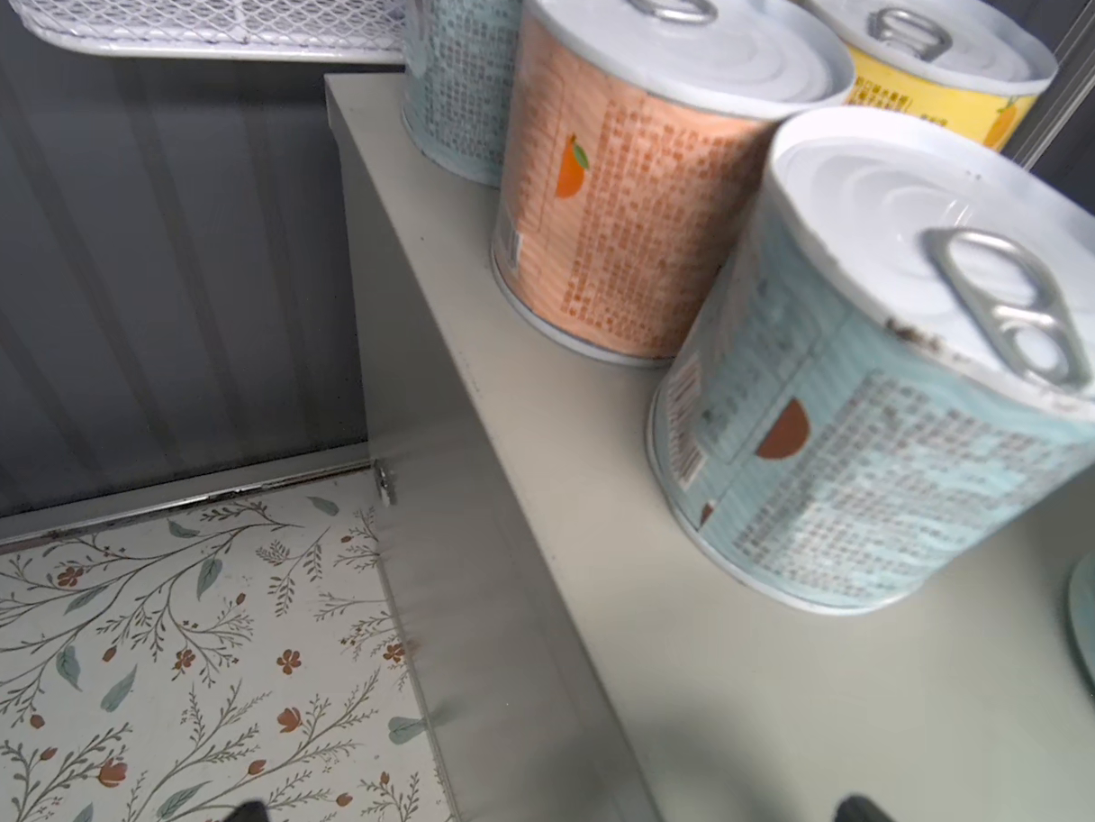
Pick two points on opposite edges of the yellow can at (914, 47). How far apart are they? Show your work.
True size ≈ 6.1 cm
Edges: (816, 15), (1043, 90)
Apparent size = √((1043 − 816)² + (90 − 15)²) = 239 px
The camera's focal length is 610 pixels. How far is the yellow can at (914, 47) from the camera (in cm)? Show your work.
Distance = focal length × true size ÷ apparent size = 610 × 6.1 ÷ 239 = 15.6 cm
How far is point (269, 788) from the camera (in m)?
0.398
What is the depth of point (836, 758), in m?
0.113
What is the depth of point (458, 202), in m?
0.188
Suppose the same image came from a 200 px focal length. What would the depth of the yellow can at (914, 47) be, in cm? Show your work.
Distance = focal length × true size ÷ apparent size = 200 × 6.1 ÷ 239 = 5.1 cm
